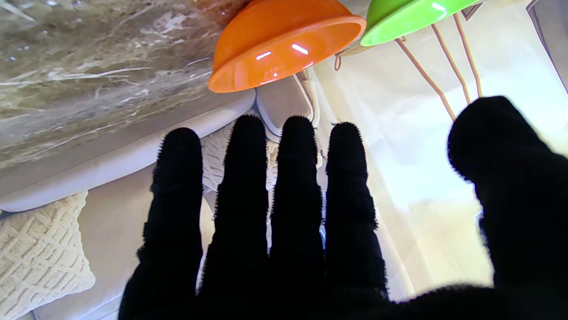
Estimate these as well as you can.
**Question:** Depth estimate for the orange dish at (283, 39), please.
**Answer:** About 0.175 m

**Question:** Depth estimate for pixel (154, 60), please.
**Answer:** About 0.248 m

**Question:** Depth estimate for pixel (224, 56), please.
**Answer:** About 0.193 m

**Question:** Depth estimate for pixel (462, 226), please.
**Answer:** About 0.600 m

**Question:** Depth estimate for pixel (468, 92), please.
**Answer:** About 0.680 m

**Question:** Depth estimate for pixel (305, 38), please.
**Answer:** About 0.251 m

